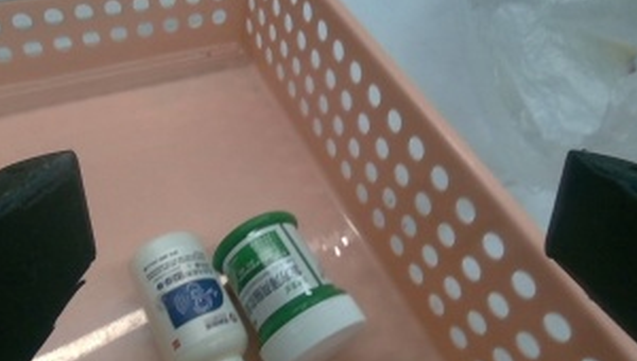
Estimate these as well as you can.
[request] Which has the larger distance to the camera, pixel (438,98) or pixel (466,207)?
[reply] The more distant is pixel (438,98).
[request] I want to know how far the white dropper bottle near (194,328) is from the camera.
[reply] Close to 0.157 meters.
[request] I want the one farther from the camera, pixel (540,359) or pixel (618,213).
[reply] That would be pixel (540,359).
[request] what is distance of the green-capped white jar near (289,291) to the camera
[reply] Maybe 0.163 meters.
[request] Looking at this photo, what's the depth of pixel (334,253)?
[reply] That's 0.217 meters.
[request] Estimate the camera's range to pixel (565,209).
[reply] About 0.084 meters.
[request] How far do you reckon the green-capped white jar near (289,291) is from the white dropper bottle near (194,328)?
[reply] ~0.035 meters
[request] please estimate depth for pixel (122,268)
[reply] That's 0.197 meters.
